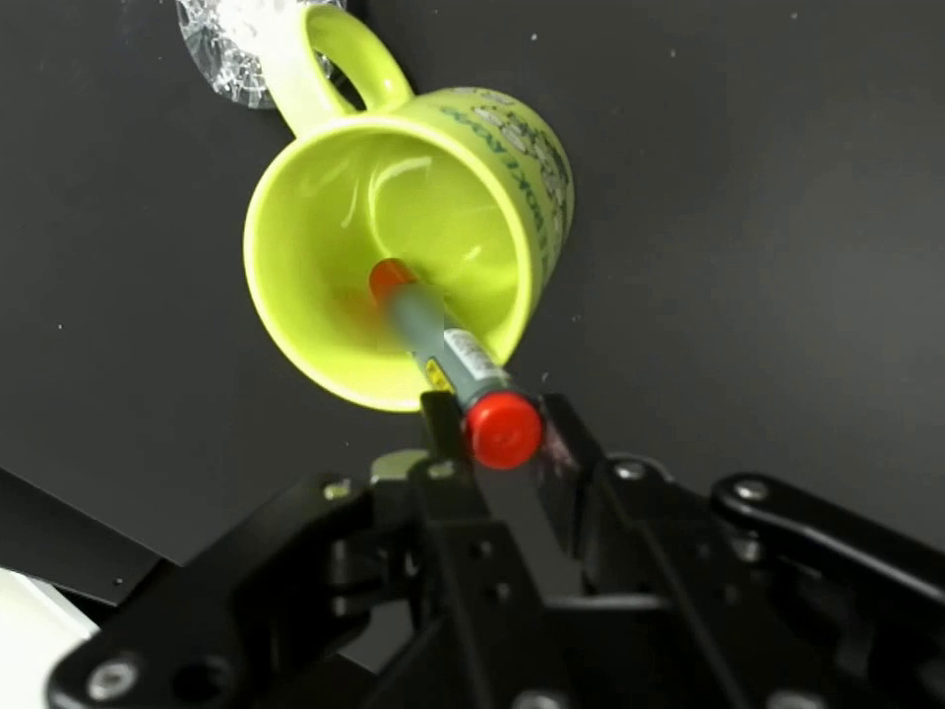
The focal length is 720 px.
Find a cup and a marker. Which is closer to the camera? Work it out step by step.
Cup: pixel (423, 180), depth ≈ 27.9 cm
Marker: pixel (458, 365), depth ≈ 18.1 cm
Compare the depths: 18.1 < 27.9
Answer: marker
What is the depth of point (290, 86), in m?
0.206
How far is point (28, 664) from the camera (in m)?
0.890
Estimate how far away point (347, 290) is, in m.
0.259
